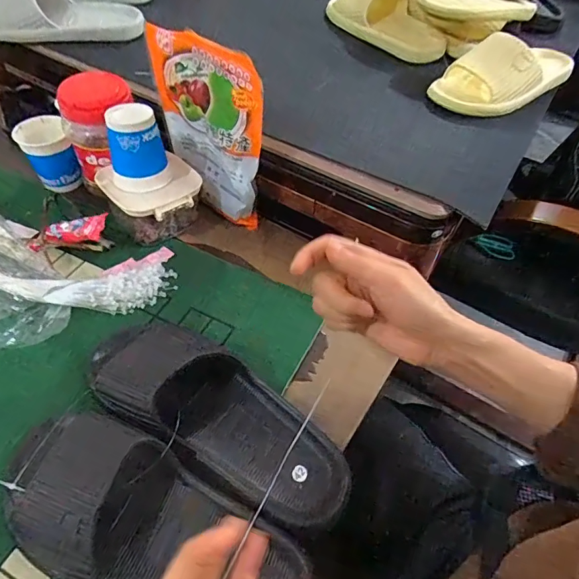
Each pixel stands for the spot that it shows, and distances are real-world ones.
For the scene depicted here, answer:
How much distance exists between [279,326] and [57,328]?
9.10 inches

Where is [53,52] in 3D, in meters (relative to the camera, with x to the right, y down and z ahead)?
(-0.372, -0.375, 0.685)

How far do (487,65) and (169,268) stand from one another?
50.7 cm

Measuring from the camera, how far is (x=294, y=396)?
0.441 m

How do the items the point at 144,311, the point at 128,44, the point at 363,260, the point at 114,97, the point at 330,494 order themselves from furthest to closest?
the point at 128,44 > the point at 114,97 > the point at 144,311 > the point at 330,494 > the point at 363,260

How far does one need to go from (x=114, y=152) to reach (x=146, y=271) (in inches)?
5.83

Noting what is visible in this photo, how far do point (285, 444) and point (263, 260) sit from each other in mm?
248

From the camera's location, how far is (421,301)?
314 mm

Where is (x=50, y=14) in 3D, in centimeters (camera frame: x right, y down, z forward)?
(-39.1, -45.0, 70.8)

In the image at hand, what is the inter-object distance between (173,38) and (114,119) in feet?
0.368

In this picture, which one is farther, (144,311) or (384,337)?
(144,311)

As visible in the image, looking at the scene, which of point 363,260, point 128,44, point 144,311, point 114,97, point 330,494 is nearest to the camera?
point 363,260

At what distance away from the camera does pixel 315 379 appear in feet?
1.479

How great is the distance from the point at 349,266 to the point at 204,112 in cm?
30.0

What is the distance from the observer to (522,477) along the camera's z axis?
1.493 feet

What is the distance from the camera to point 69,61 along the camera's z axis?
2.223 ft

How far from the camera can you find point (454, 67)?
24.12 inches

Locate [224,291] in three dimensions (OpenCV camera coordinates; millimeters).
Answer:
(-76, 3, 510)

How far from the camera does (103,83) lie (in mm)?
542

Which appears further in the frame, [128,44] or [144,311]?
[128,44]

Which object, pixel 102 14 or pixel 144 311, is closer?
pixel 144 311

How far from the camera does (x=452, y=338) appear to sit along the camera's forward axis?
31.7 centimetres

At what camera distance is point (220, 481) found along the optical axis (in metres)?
0.352
